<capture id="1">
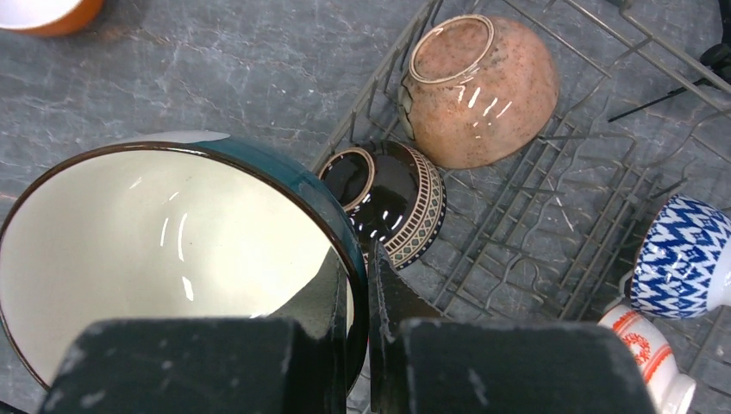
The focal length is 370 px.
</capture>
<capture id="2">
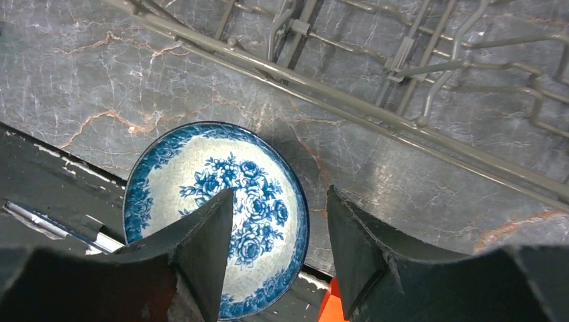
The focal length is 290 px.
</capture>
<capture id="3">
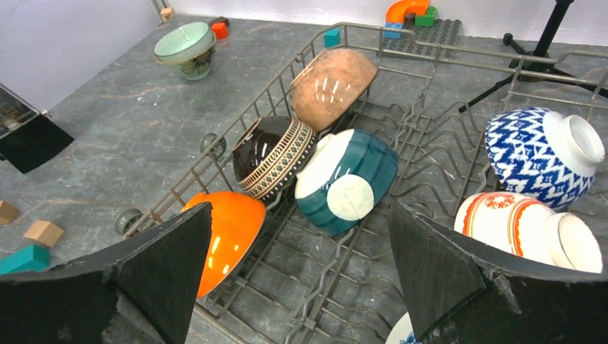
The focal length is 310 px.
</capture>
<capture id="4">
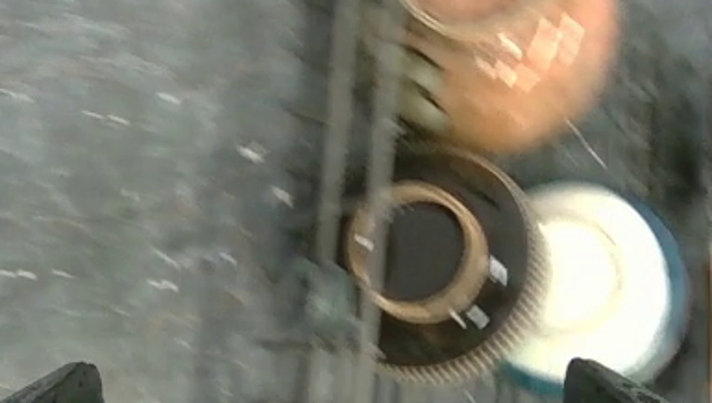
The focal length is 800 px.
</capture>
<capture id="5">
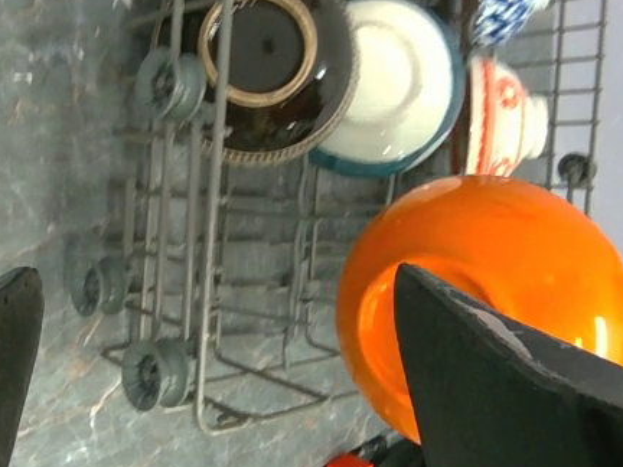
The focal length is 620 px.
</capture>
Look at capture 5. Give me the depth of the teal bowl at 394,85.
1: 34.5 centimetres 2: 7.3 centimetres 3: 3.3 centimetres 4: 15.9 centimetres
1
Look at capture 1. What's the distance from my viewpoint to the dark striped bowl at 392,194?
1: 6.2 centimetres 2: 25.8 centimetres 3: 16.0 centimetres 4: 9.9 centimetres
2
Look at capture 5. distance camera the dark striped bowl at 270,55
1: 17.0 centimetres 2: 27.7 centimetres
2
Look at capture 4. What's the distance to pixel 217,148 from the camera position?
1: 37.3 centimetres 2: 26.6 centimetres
1
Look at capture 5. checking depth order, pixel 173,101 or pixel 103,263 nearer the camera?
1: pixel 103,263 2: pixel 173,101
2
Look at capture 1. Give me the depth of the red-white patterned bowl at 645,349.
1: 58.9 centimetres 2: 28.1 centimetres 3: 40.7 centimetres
2
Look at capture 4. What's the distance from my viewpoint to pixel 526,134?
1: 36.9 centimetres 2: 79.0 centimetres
1
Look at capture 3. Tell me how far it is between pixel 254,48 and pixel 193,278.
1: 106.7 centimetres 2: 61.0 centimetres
2
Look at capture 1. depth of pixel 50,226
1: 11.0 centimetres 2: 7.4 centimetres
1
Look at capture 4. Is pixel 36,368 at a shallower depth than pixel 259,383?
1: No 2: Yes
2
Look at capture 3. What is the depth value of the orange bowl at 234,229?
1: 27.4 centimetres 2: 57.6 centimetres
1
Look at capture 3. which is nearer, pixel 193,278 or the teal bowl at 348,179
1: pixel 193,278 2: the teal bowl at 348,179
1
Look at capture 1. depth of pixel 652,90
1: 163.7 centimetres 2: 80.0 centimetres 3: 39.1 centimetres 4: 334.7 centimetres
3
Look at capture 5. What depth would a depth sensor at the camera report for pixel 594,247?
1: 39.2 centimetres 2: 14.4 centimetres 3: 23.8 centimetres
3
